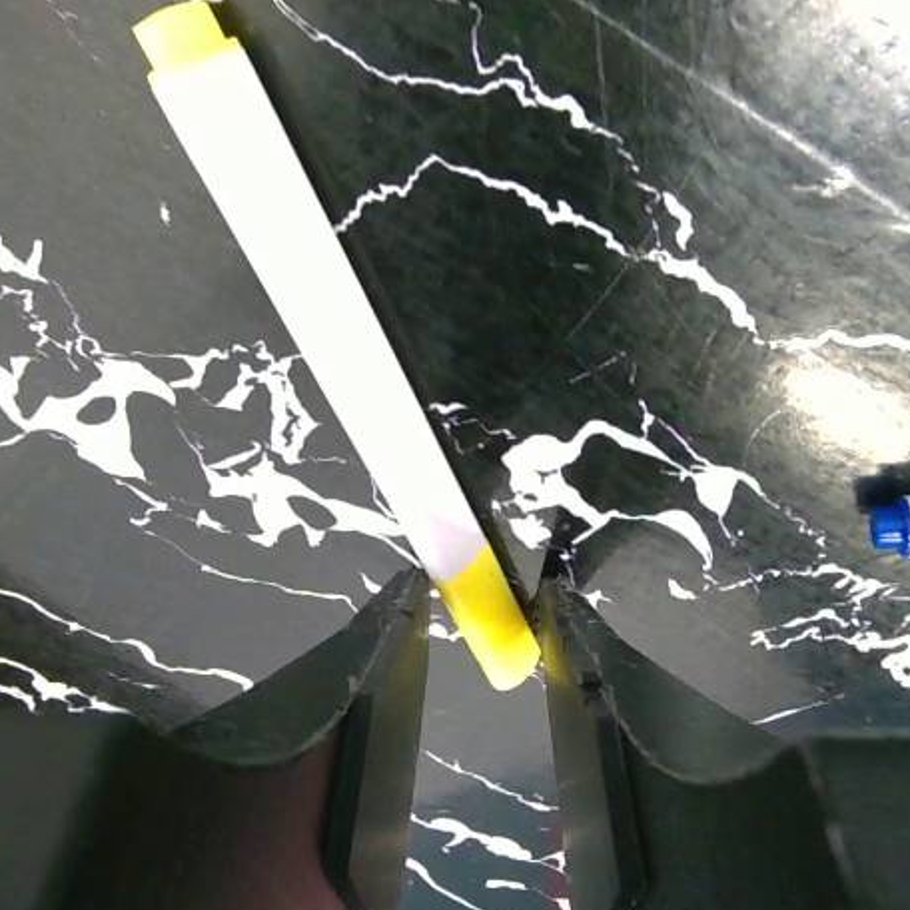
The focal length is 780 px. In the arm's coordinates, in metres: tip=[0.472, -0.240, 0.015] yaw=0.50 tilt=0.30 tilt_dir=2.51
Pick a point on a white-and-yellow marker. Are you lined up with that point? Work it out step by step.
White-and-yellow marker: pixel (206, 86)
Where the gripper would land: (485, 585)
Gap right in the image ≈ -0.037 m
Gap up in the image ≈ 0.086 m
Image right, in the arm's axes = (cos(yaw), sin(yaw)) = (cos(0.50), sin(0.50)) = (0.878, 0.479)
Image up, in the arm's axes = (-sin(yaw), cos(yaw)) = (-0.479, 0.878)
Move = gap right × image right + gap up × image up = -0.037 × (0.878, 0.479) + 0.086 × (-0.479, 0.878) = (-0.074, 0.058) m
Target = tip + move = (0.472, -0.240) + (-0.074, 0.058) = (0.398, -0.182) m
Length of the move = √((-0.074)² + 0.058²) = 0.094 m
Lined up (within 0.02 m)? 0.094 ≥ 0.02, so no
